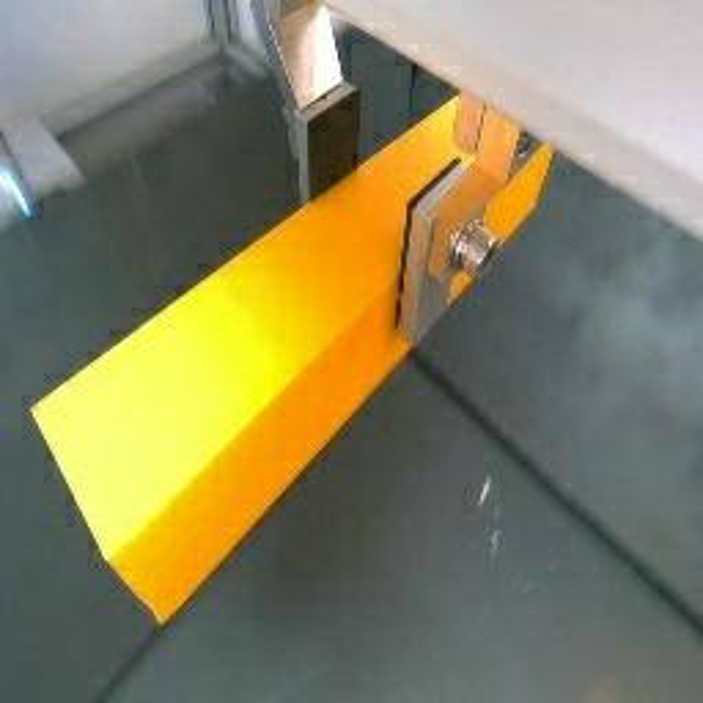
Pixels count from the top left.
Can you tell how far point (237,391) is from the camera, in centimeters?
11.4 cm
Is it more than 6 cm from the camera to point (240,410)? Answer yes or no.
yes
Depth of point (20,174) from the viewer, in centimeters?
49.9 cm
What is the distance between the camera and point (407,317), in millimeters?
143 mm
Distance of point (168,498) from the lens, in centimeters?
9.9 cm
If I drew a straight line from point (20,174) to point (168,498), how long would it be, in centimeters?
55.5 cm
